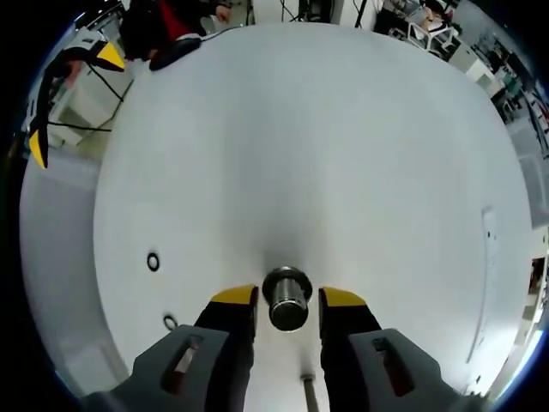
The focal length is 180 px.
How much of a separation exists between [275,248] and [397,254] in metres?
0.113

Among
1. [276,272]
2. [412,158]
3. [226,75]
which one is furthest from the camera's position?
[226,75]

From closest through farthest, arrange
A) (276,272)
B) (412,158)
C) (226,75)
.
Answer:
(276,272) → (412,158) → (226,75)

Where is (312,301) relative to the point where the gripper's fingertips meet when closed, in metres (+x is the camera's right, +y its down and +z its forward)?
(0.023, 0.013, 0.010)

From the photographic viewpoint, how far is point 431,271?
135mm

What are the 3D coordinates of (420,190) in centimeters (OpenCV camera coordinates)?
(15.0, -2.2, 15.2)

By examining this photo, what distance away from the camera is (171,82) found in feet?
0.632

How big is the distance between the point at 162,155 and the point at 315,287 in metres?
0.204

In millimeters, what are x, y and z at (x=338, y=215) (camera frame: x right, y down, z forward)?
(49, 5, 149)

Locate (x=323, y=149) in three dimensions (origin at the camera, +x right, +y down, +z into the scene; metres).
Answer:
(0.041, -0.057, 0.161)

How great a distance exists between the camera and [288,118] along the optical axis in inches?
6.65

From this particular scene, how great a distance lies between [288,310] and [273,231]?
0.078 metres

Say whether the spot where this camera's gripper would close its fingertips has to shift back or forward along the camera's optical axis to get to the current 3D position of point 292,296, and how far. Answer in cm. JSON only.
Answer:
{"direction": "back", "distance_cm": 4.3}

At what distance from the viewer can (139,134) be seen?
0.576 ft

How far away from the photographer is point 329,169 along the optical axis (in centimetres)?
15.7

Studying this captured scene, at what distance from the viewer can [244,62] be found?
19.2cm

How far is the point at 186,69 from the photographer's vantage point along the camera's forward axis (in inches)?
7.75

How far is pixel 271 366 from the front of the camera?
123 millimetres

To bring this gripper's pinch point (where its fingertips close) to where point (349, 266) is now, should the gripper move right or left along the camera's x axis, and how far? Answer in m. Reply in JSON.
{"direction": "right", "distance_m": 0.054}

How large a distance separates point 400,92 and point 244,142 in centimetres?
23.6

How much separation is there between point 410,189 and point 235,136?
186mm

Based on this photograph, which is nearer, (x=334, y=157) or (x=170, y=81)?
(x=334, y=157)

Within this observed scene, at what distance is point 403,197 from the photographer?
151 mm

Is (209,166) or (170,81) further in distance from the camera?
(170,81)

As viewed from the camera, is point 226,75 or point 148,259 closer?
point 148,259

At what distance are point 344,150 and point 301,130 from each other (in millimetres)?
46

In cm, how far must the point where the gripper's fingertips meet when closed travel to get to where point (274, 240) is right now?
4.4
